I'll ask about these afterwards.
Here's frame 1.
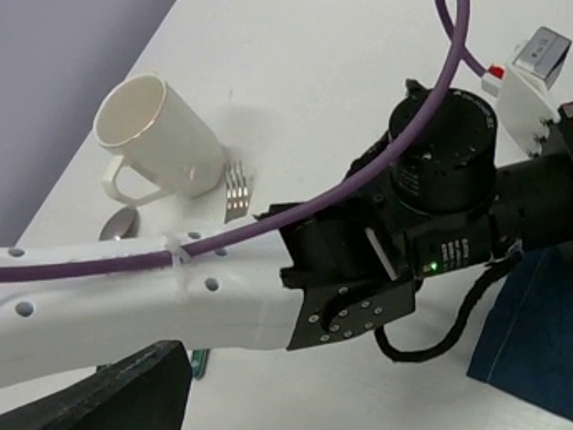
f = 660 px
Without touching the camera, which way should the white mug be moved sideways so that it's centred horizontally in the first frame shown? right
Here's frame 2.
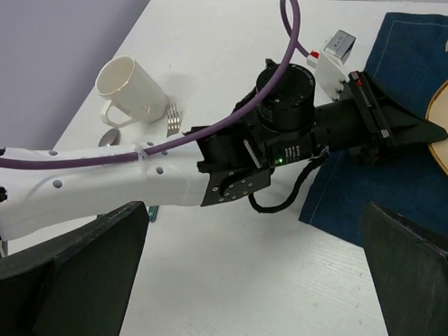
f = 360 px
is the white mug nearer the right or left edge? left
